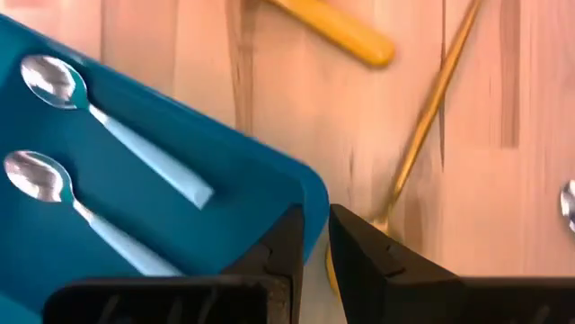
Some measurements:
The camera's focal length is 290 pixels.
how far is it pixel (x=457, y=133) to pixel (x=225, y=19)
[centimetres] Approx. 16.7 cm.
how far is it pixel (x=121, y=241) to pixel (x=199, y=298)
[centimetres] Approx. 18.4 cm.
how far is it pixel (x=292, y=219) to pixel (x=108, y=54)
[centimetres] Approx. 19.3 cm.
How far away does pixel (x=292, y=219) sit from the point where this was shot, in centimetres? Approx. 9.0 cm.
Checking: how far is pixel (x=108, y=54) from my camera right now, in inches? Approx. 7.9 in.
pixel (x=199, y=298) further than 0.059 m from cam No.
